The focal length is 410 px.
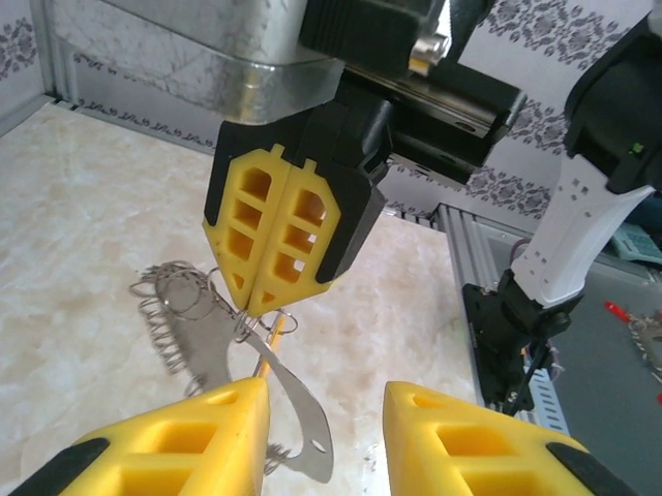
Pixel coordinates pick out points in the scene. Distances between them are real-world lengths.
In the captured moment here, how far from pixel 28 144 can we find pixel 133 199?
0.177 metres

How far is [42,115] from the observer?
2.049ft

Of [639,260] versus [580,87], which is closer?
[580,87]

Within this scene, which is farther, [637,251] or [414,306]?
[637,251]

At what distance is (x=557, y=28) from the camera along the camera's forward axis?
586 mm

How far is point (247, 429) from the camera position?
0.073m

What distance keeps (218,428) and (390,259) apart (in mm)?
590

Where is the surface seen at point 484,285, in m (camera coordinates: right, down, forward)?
(0.266, 0.057, 0.673)

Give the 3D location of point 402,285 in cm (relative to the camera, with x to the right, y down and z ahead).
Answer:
(11.8, 5.1, 61.2)

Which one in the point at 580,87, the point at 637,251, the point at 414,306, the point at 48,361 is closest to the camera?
the point at 580,87

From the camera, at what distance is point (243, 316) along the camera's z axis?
0.161 meters

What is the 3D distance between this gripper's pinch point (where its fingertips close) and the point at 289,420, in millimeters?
356

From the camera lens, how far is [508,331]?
0.535 metres

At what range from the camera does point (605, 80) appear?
0.303m

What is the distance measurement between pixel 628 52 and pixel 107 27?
0.369 meters

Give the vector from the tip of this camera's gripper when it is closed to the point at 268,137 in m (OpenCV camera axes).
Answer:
(-0.018, -0.068, 0.028)

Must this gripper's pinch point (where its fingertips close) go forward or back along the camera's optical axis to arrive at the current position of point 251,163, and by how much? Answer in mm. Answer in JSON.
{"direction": "forward", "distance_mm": 33}

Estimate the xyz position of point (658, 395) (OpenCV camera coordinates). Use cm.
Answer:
(51.4, 22.1, 61.9)

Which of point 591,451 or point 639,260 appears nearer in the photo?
point 591,451

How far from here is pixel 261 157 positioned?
12.5 centimetres

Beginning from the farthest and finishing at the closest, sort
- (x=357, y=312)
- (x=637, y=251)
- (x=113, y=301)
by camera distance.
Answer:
(x=637, y=251) → (x=357, y=312) → (x=113, y=301)

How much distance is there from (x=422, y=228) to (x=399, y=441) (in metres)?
0.679

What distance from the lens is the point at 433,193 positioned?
2.607ft

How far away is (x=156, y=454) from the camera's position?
6.0 centimetres

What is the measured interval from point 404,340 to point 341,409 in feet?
0.463

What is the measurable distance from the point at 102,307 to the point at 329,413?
0.271 m

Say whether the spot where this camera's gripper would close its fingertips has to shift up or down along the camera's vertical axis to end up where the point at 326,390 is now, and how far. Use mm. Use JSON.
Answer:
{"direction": "down", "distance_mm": 121}
